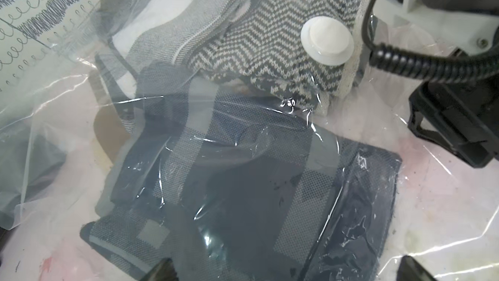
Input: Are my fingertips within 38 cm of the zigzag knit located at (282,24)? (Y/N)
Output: Y
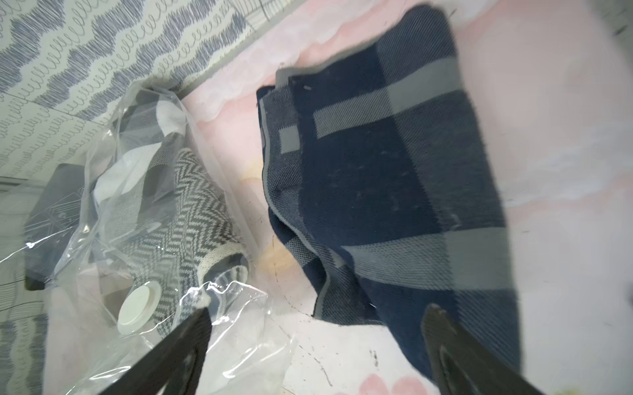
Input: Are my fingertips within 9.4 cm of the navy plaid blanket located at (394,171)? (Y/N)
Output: N
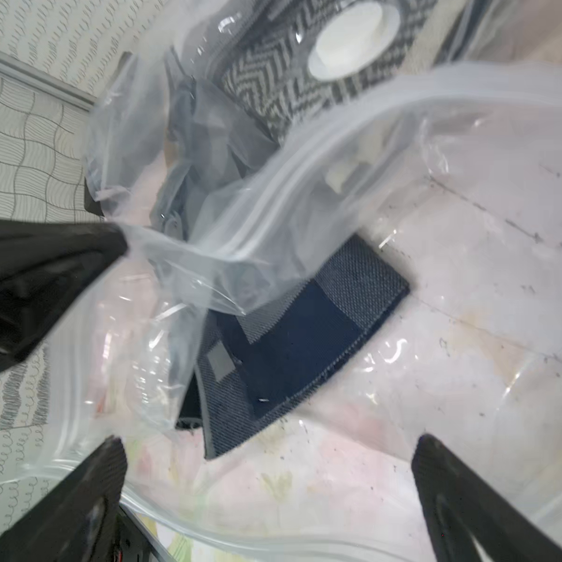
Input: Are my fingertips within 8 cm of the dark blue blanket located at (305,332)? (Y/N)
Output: N
